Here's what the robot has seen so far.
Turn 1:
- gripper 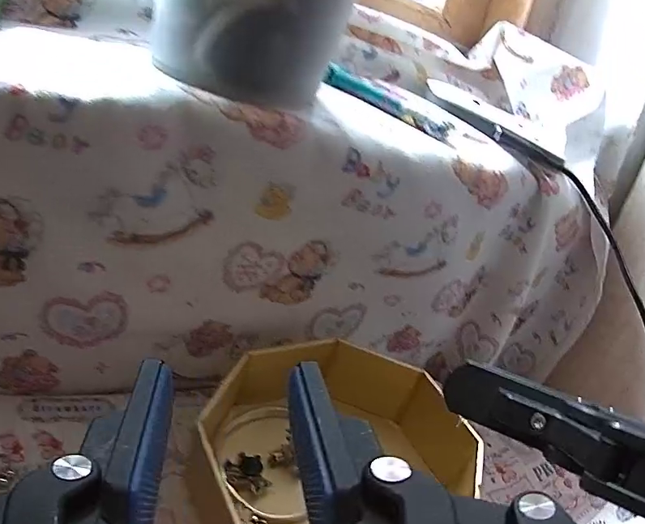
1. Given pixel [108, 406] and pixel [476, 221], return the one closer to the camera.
Pixel [108, 406]
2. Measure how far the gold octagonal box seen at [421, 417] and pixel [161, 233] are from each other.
6.2in
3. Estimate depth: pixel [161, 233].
7.1in
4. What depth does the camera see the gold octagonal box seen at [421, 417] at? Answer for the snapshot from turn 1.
9.6in
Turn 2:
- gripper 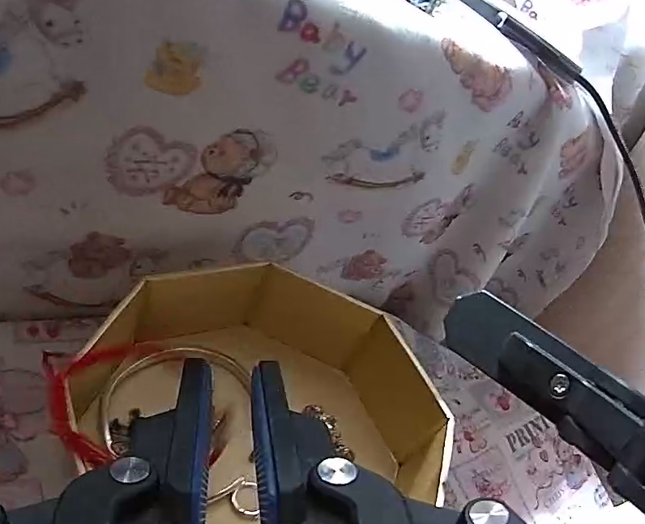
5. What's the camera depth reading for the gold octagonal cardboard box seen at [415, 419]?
6.9in
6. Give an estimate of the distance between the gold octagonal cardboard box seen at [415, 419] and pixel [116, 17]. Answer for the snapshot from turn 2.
6.4in
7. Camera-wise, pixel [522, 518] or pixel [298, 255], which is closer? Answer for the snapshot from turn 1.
Pixel [522, 518]
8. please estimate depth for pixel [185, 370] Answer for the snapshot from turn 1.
9.1in
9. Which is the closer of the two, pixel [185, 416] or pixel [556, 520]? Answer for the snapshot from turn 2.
Pixel [185, 416]
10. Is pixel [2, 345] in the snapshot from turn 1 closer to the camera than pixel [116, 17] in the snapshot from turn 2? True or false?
False
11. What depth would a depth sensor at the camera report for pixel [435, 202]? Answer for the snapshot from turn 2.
8.7in
